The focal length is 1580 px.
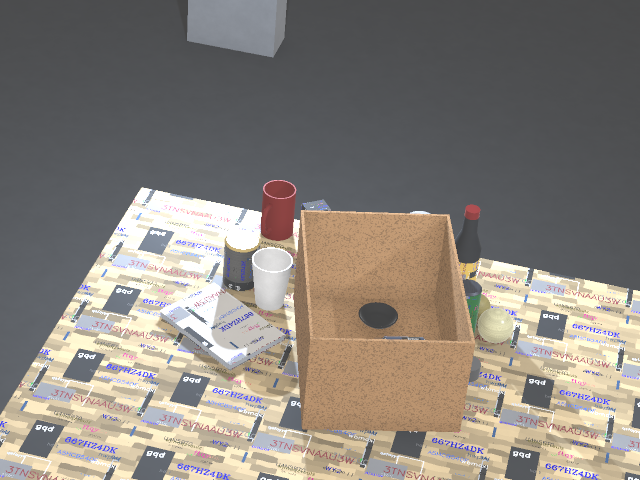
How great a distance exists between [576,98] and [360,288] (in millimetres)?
2395

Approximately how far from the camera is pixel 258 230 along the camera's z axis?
3.466 metres

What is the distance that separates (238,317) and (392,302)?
1.085 feet

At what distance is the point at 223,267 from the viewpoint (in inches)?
129.25

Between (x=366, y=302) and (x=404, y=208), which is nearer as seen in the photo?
(x=366, y=302)

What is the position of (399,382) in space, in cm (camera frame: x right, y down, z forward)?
(14.6, 26.2, 291.1)

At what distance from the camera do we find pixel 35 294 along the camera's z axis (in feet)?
14.366

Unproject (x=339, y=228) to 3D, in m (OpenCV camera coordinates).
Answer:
(0.039, -0.023, 3.184)

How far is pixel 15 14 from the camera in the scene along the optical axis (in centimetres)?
563.5

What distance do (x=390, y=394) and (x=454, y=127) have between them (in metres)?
2.431

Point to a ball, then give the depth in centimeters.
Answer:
(495, 325), 316.8 centimeters

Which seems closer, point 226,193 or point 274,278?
point 274,278

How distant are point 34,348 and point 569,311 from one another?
5.116ft

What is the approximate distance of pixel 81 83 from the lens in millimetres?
5292

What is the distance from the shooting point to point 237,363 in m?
3.095

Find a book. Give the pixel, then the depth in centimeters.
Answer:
[222, 326], 317.0 centimeters

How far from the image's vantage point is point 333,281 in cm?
326.4

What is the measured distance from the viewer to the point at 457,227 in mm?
4788

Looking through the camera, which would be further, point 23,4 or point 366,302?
point 23,4
